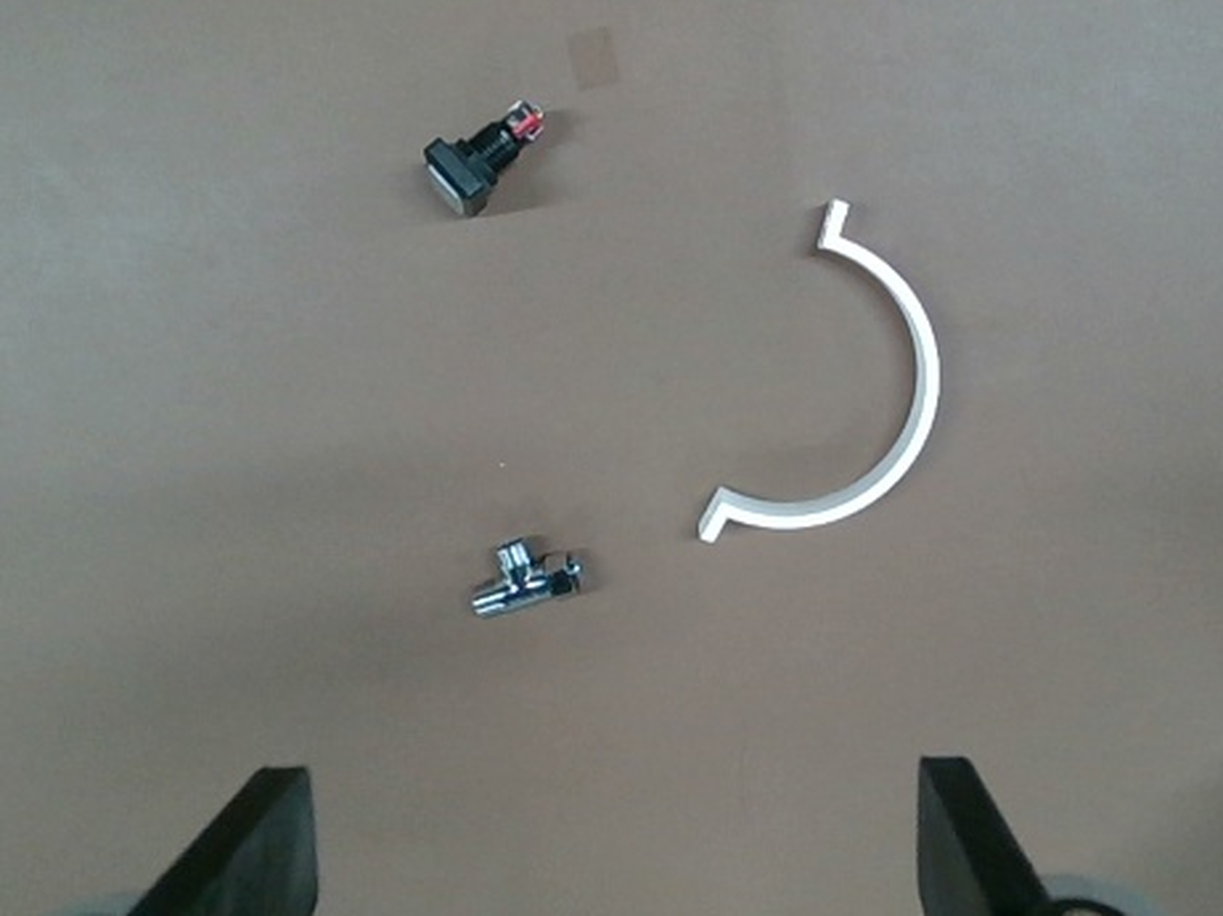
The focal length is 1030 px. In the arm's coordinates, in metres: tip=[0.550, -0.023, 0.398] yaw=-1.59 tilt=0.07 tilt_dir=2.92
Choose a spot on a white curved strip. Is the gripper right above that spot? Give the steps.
White curved strip: at (734, 506)
Going straight down, the gripper lands at: (676, 401)
Error right in the image ≈ 0.030 m
Error up in the image ≈ -0.056 m
Image right, in the arm's axes = (cos(yaw), sin(yaw)) = (cos(-1.59), sin(-1.59)) = (-0.019, -1.000)
Image up, in the arm's axes = (-sin(yaw), cos(yaw)) = (1.000, -0.019)
Move = error right * image right + error up * image up = 0.030 * (-0.019, -1.000) + (-0.056) * (1.000, -0.019) = (-0.057, -0.029) m
Target = tip + move = (0.550, -0.023) + (-0.057, -0.029) = (0.493, -0.052) m
Length of the move = sqrt((-0.057)^2 + (-0.029)^2) = 0.064 m
Lined up (within 0.02 m)? 0.064 >= 0.02, so no
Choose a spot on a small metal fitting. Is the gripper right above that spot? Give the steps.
Small metal fitting: at (533, 578)
Going straight down, the gripper lands at: (676, 401)
Error right in the image ≈ -0.079 m
Error up in the image ≈ -0.094 m
Image right, in the arm's axes = (cos(yaw), sin(yaw)) = (cos(-1.59), sin(-1.59)) = (-0.019, -1.000)
Image up, in the arm's axes = (-sin(yaw), cos(yaw)) = (1.000, -0.019)
Move = error right * image right + error up * image up = -0.079 * (-0.019, -1.000) + (-0.094) * (1.000, -0.019) = (-0.092, 0.081) m
Target = tip + move = (0.550, -0.023) + (-0.092, 0.081) = (0.458, 0.058) m
Length of the move = sqrt((-0.092)^2 + 0.081^2) = 0.123 m
Lined up (within 0.02 m)? 0.123 >= 0.02, so no
